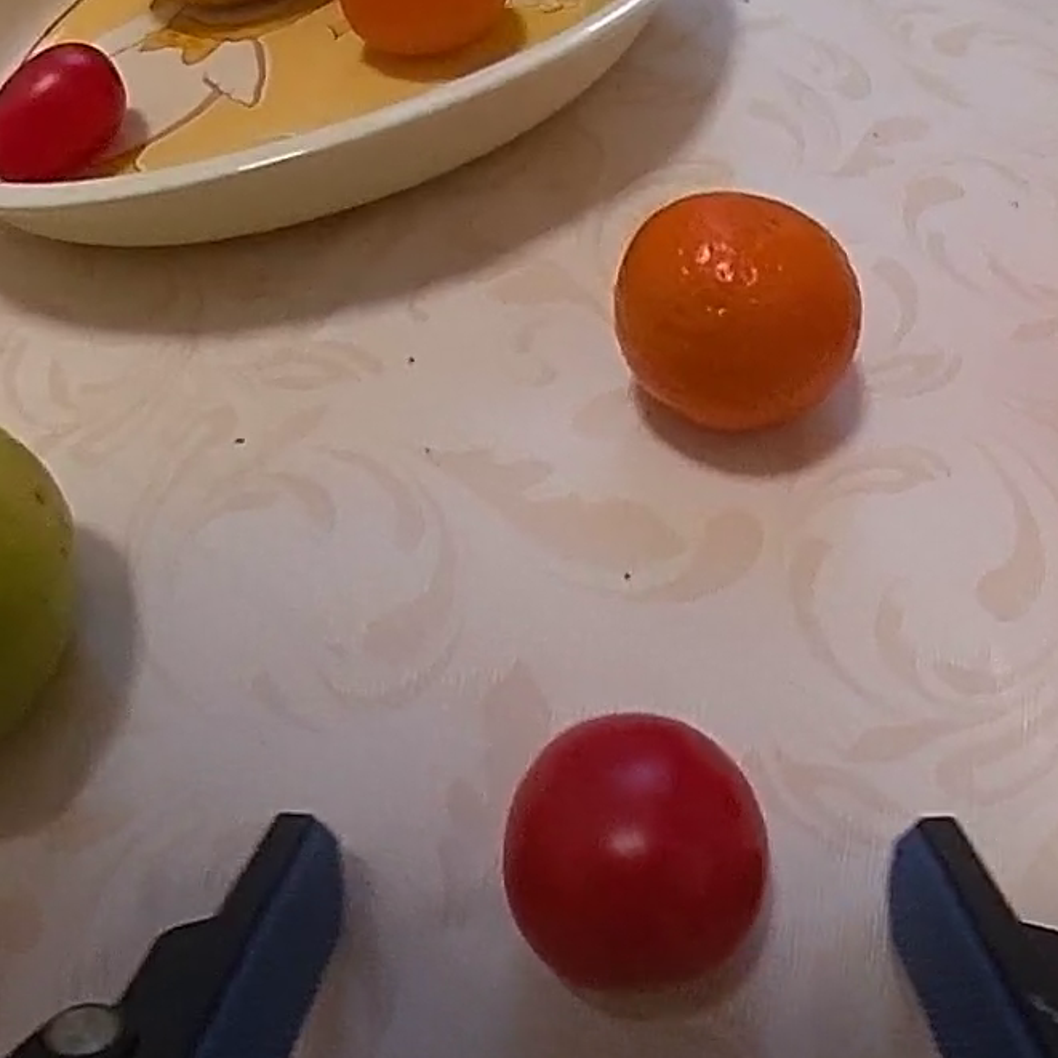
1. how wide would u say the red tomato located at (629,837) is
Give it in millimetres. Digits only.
29
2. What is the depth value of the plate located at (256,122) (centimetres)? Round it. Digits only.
19
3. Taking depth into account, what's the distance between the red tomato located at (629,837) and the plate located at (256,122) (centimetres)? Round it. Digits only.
17
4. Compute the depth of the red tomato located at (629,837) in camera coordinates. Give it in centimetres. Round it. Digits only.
10
